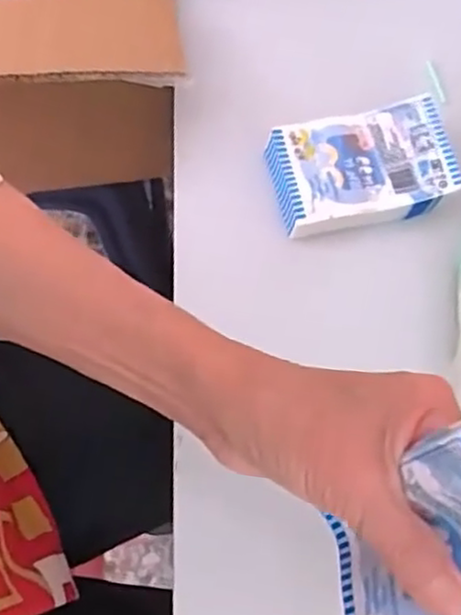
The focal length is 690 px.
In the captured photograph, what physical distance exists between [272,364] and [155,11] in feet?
1.036

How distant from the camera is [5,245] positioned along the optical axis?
29.7cm

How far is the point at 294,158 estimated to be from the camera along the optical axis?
17.30 inches

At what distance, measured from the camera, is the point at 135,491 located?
536 millimetres

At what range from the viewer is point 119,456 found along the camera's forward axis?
53.2cm

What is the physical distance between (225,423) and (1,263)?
4.71 inches

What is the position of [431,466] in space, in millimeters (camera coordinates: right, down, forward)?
(67, 54, 239)

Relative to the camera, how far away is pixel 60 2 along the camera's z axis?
478mm

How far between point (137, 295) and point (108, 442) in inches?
10.64

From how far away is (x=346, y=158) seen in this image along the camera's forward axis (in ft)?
1.427

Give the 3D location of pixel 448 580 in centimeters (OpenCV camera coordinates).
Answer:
(7.4, 9.4, 24.3)

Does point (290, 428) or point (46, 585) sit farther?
point (46, 585)

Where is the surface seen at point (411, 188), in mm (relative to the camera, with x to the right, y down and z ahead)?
(111, -74, 431)

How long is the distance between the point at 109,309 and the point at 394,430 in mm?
123

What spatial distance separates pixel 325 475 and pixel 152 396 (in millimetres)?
81

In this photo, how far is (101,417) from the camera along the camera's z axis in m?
0.530

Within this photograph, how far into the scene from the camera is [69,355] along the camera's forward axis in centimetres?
30.3

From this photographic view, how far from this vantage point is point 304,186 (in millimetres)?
431
